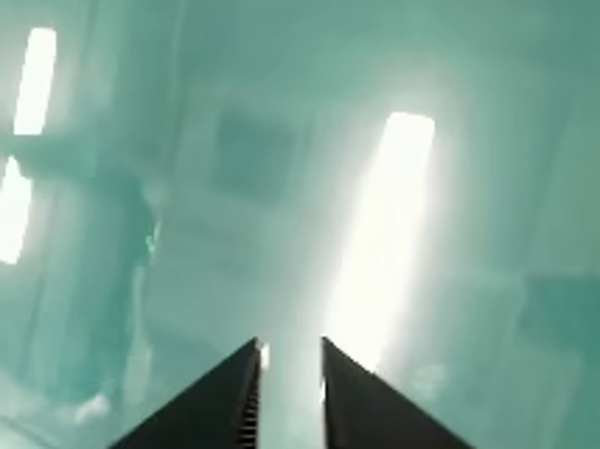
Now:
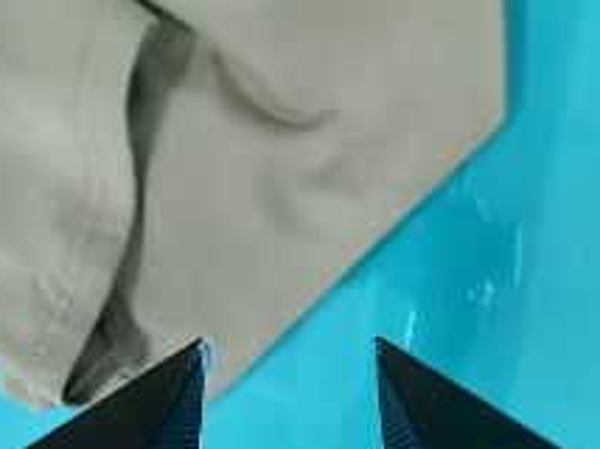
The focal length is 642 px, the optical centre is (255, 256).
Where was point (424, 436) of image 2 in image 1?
on the gripper
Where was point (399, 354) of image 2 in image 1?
on the gripper
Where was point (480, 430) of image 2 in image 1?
on the gripper
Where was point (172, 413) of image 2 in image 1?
on the gripper
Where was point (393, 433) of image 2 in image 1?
on the gripper
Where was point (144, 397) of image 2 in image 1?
on the gripper
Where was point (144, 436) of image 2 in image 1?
on the gripper
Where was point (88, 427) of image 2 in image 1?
on the gripper
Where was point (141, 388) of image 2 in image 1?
on the gripper
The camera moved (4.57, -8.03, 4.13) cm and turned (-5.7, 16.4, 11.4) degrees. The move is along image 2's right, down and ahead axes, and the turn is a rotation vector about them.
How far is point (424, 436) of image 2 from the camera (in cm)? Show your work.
Same point in image 1: it moves with the camera, so can't triangulate
Depth by eye ≈ 14.5 cm
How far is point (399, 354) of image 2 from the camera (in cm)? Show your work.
Same point in image 1: it moves with the camera, so can't triangulate
Depth by eye ≈ 17.9 cm
